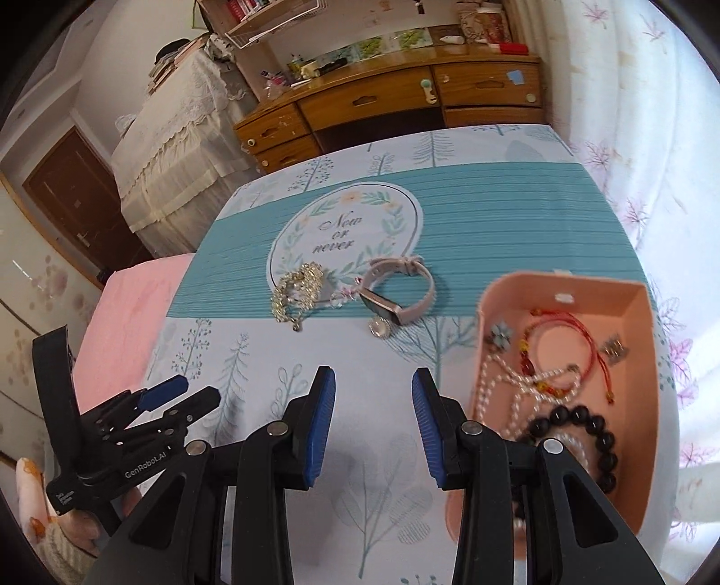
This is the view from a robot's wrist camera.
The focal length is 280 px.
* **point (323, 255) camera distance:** 315 mm.
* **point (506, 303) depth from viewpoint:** 188 mm.
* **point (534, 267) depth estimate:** 216 mm.
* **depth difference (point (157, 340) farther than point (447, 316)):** 145 mm.
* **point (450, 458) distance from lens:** 66 mm.
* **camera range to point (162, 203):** 1232 mm.
